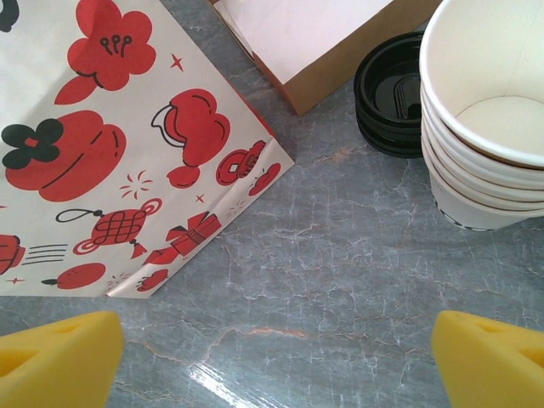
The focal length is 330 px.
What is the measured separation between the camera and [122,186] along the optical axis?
21.4cm

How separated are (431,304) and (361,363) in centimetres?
7.2

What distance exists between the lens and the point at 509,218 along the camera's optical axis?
0.592 feet

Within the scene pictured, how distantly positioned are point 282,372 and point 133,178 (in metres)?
0.202

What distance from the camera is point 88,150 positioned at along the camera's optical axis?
181mm

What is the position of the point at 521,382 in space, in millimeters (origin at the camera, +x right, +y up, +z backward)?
(46, -34, -62)

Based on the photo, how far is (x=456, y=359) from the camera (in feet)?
0.271

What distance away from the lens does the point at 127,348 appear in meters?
0.345

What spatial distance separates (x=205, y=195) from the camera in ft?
0.898

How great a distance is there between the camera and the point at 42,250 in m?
0.206

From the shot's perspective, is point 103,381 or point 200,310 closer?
point 103,381

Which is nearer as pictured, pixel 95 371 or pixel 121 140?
pixel 95 371

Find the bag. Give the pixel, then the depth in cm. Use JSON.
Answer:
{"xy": [102, 144], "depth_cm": 18.3}

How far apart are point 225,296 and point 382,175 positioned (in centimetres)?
18.7

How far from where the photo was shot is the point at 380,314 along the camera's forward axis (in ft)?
0.884

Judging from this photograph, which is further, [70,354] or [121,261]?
[121,261]

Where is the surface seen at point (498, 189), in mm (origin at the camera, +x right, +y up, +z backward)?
(92, 5, -136)

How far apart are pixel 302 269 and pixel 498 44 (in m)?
0.217
